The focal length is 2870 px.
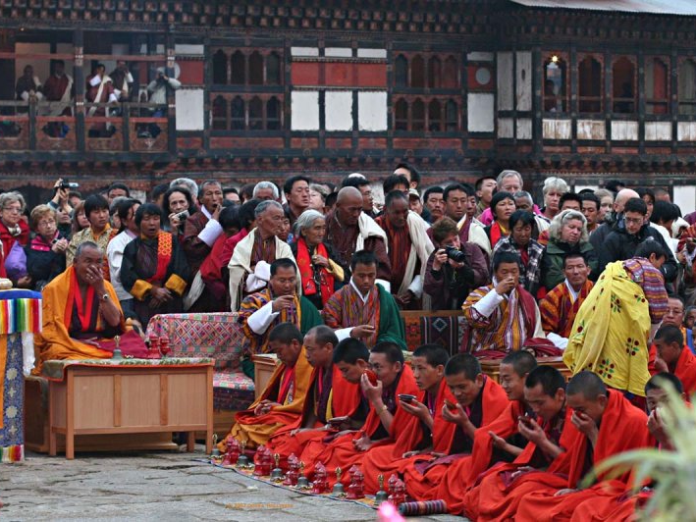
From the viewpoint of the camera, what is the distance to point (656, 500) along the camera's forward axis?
11.0 ft

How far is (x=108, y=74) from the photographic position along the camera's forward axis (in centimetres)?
4302

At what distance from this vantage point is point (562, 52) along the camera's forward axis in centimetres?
4829

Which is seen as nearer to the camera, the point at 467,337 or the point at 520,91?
the point at 467,337

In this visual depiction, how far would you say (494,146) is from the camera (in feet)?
158

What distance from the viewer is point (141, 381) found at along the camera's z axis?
19.0m

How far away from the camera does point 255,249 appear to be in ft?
68.5

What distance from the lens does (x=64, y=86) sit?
1672 inches

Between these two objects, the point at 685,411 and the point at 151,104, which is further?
the point at 151,104

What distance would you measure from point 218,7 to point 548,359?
86.5 ft

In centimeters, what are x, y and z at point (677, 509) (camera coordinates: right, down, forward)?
(38, 29, 332)

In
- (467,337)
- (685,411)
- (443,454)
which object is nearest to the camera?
(685,411)

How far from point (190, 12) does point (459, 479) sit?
29.4 m

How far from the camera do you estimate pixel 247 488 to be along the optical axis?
16269 mm

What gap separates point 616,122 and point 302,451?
1280 inches

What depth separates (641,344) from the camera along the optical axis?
54.5 ft

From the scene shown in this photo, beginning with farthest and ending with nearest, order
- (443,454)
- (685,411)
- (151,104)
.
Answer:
(151,104) → (443,454) → (685,411)

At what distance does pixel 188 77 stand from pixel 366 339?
2549 cm

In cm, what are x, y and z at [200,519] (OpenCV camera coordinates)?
(-72, 126, 1401)

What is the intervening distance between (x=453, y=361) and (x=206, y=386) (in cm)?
475

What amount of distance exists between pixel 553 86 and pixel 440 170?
3129 mm

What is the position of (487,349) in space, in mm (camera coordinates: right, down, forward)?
(908, 578, 18698)

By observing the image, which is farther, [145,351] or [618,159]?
[618,159]
